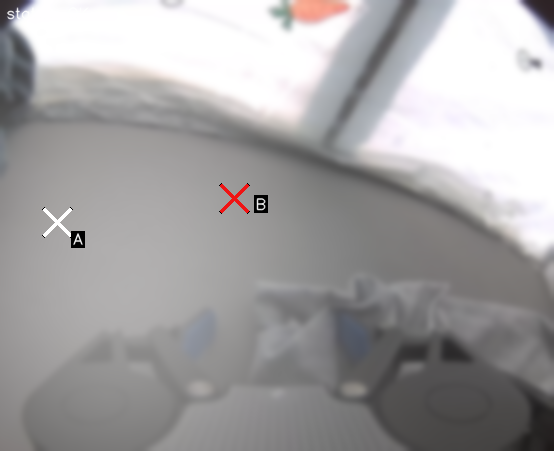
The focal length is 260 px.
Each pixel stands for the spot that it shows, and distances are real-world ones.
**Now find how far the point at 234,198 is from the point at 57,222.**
Just about 156mm.

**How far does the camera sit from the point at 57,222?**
The depth is 151mm.

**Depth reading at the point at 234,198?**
About 220mm from the camera.

